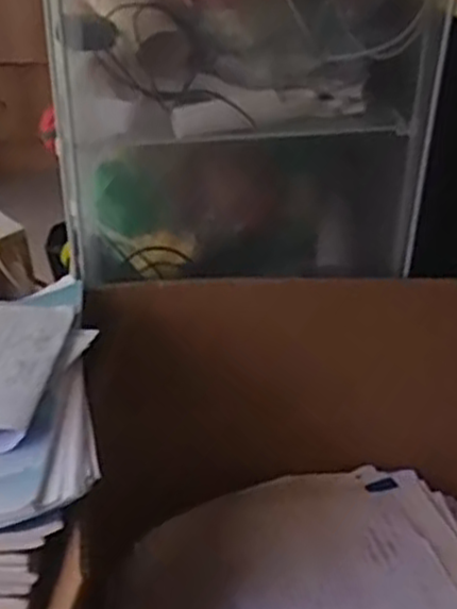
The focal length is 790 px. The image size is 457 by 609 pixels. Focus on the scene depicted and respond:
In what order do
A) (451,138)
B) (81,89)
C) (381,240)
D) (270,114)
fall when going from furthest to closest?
(451,138) → (381,240) → (270,114) → (81,89)

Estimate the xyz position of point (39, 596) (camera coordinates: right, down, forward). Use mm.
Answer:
(-135, 210, 554)

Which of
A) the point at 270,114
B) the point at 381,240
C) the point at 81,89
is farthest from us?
the point at 381,240

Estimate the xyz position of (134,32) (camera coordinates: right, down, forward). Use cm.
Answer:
(-8.2, -23.6, 68.7)

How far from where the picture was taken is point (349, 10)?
783 millimetres

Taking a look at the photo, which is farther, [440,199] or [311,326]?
[440,199]

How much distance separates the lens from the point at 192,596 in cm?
73.7

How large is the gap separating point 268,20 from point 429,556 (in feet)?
1.621

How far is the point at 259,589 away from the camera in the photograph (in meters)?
0.723

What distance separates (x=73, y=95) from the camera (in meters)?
0.647

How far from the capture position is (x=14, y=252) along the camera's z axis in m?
1.136

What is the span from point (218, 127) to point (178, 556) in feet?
1.371

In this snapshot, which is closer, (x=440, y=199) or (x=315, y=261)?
(x=315, y=261)

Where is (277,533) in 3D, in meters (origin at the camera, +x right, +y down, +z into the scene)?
(0.048, 0.223, 0.767)

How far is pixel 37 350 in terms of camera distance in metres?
0.604

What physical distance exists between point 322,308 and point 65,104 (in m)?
0.288

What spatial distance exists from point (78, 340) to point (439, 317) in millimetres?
306

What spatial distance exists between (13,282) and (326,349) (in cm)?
51.6

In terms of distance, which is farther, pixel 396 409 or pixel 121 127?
pixel 396 409

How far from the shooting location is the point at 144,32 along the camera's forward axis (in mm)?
683

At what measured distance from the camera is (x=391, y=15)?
0.736 meters

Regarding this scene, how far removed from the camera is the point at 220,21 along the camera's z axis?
71.4 centimetres

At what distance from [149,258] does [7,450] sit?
0.277 metres
